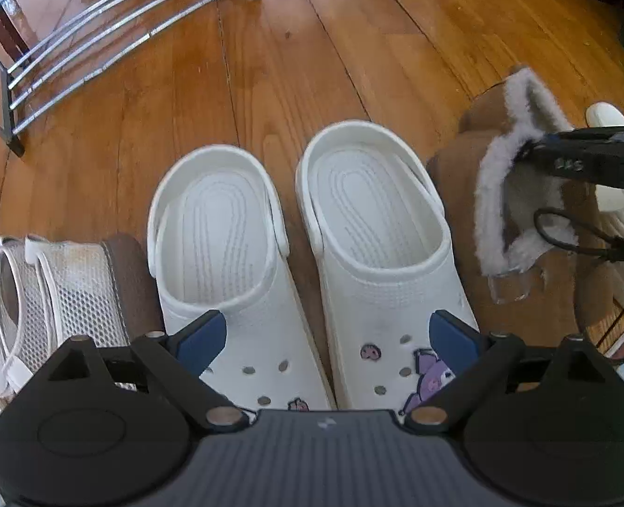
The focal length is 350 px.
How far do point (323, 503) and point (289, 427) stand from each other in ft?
0.07

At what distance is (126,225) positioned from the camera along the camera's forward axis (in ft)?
1.11

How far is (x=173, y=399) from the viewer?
6.9 centimetres

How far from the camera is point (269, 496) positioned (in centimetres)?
4.3

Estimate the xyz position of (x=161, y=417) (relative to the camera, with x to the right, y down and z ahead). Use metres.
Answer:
(-0.030, 0.033, 0.059)

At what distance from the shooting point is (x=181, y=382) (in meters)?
0.07

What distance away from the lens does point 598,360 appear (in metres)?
0.07

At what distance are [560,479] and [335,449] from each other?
0.04 meters

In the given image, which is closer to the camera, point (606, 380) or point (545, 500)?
point (545, 500)

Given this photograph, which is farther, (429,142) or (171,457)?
(429,142)

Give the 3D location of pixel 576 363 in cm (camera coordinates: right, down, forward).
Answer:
(7.3, 3.2, 7.3)

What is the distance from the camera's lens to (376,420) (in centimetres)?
6.1

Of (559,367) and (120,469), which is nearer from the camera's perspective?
(120,469)

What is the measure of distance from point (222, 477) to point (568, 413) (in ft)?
0.22

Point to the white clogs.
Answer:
(368, 230)

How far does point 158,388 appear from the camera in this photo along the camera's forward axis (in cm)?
7.5

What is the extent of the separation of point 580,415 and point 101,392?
0.335ft

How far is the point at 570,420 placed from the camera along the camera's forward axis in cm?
4.9
